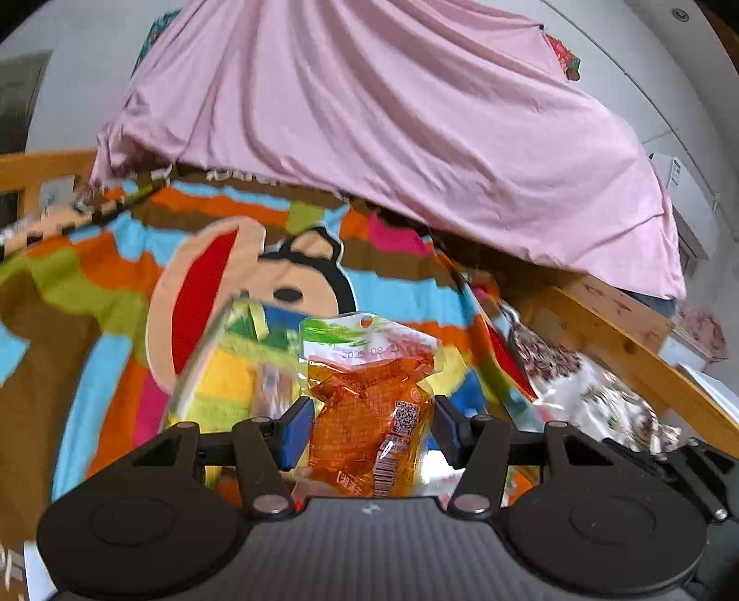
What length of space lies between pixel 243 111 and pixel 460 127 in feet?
1.653

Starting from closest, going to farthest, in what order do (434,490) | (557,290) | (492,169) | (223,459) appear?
1. (223,459)
2. (434,490)
3. (492,169)
4. (557,290)

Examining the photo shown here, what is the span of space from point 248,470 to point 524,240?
77.2cm

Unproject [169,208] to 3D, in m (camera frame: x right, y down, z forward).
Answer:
(-0.352, -0.196, 0.499)

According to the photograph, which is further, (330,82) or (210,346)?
(330,82)

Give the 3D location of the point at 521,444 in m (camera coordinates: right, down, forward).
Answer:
(0.046, 0.038, 0.093)

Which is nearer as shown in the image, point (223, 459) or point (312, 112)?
point (223, 459)

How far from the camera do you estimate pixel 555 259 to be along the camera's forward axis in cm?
70.2

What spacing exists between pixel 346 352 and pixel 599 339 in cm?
64.6

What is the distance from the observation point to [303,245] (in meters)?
0.549

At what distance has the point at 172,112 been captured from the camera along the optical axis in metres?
0.576

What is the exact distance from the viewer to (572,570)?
3.5 cm

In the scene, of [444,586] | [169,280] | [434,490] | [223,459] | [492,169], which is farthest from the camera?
[492,169]

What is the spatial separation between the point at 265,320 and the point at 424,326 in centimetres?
26.1

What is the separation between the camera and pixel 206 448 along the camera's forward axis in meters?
0.082

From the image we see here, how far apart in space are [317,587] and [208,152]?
830 mm

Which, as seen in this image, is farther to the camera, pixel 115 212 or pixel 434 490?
pixel 115 212

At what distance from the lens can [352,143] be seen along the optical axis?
0.671 meters

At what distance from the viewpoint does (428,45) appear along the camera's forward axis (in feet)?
1.984

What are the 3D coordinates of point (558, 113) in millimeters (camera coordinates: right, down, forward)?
(447, -495, 616)

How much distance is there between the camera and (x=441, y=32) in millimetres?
598

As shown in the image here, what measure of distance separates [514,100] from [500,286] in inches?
20.00

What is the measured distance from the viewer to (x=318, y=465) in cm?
12.5
